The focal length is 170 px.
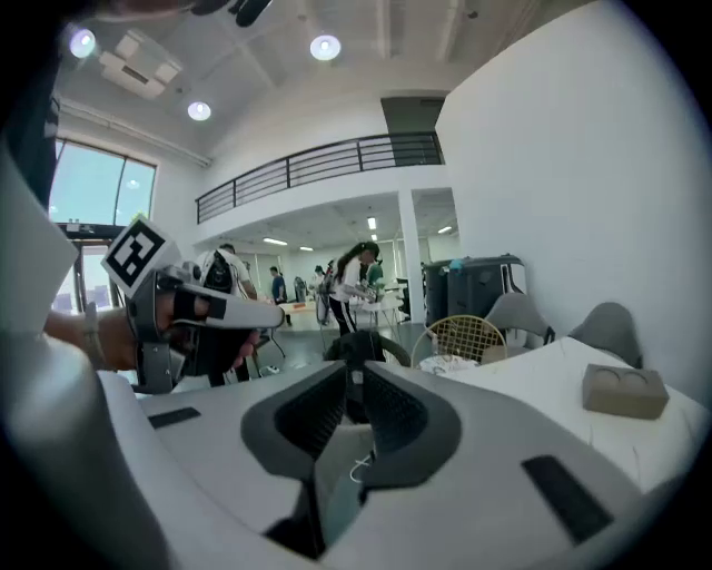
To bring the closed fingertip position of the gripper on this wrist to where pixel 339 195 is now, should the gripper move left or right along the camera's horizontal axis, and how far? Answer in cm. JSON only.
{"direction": "left", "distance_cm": 30.5}

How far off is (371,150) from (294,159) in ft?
5.379

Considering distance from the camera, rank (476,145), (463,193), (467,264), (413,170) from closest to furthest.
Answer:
(467,264)
(476,145)
(463,193)
(413,170)

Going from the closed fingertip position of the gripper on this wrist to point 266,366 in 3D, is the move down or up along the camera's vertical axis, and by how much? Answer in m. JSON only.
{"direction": "down", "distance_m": 1.072}

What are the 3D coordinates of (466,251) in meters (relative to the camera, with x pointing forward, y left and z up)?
(2.367, -1.744, 0.471)

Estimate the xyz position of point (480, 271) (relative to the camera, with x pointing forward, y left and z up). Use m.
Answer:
(1.167, -0.987, 0.077)

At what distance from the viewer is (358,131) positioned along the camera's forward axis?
282.1cm

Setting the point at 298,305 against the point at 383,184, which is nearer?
the point at 383,184

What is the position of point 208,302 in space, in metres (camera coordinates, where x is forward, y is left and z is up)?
(0.121, 0.133, -0.019)

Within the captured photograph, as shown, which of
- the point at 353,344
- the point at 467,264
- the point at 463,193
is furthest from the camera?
the point at 463,193

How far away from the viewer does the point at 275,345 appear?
2.579 m

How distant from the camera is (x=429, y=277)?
2228 millimetres

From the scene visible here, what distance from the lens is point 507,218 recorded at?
132.3cm

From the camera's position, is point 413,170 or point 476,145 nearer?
point 476,145

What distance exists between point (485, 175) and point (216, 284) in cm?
250.4

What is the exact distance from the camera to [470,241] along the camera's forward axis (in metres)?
2.230

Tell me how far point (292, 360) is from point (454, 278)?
7.181ft

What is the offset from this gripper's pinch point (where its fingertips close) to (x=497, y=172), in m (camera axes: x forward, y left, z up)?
(1.172, -1.508, 1.211)

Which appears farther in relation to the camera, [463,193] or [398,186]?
[398,186]

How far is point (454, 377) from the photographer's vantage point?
44.8 centimetres

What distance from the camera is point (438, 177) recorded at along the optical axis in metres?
2.547

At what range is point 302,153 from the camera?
2.987 metres

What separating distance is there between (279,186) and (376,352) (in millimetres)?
3731

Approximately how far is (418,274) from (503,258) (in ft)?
5.492

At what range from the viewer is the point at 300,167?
3045 millimetres

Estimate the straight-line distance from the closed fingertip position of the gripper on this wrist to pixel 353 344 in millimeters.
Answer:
982

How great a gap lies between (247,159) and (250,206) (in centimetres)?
135.8
